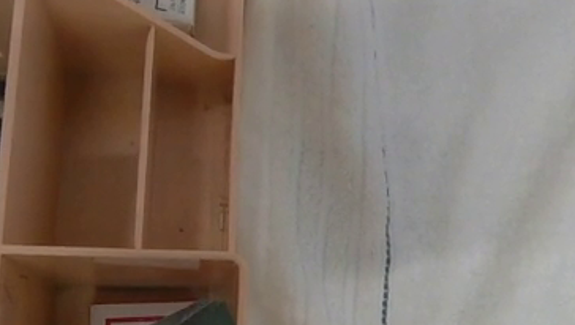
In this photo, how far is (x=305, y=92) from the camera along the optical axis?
31.1 cm

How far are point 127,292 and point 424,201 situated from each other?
0.13 metres

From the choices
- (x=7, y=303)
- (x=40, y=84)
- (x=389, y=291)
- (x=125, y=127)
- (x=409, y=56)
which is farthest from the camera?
(x=409, y=56)

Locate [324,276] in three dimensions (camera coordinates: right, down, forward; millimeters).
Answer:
(16, 49, 290)

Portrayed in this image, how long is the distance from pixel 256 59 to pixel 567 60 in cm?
15.8

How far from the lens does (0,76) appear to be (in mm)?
284

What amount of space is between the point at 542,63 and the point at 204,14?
16.9cm

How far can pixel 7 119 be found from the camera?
202 mm

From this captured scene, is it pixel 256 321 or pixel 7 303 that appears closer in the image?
pixel 7 303

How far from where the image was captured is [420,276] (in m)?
0.30

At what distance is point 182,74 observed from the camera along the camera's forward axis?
27.2cm

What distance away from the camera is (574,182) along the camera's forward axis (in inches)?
12.62

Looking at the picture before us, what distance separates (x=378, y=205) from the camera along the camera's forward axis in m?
0.30

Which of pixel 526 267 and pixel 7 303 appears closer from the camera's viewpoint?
pixel 7 303

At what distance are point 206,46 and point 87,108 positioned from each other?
50 millimetres

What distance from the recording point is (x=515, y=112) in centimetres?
32.6

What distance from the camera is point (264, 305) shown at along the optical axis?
28.4cm

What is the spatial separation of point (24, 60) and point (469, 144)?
18.9 cm

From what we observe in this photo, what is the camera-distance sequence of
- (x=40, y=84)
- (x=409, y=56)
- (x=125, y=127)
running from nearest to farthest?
(x=40, y=84), (x=125, y=127), (x=409, y=56)

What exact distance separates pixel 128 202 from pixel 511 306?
0.17 m

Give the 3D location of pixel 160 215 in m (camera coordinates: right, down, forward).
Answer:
(-0.047, 0.021, 0.277)

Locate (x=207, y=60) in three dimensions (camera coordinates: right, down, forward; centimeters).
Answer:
(-2.7, -3.6, 26.2)

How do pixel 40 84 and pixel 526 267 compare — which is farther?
pixel 526 267
